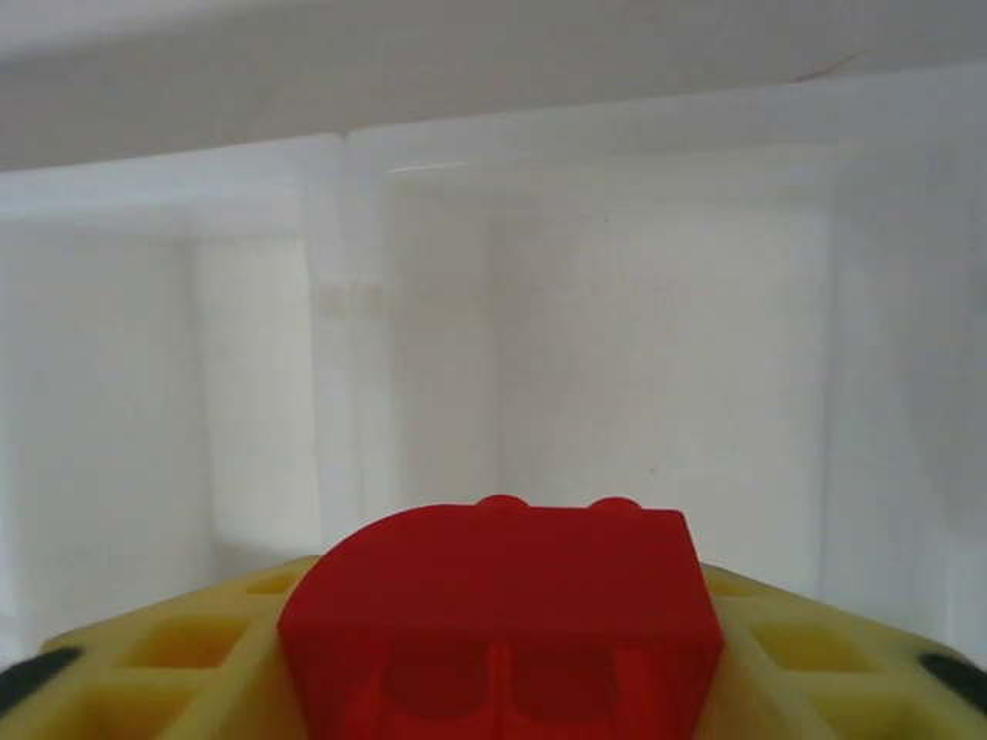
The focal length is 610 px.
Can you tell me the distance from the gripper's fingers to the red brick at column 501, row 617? 3.0 centimeters
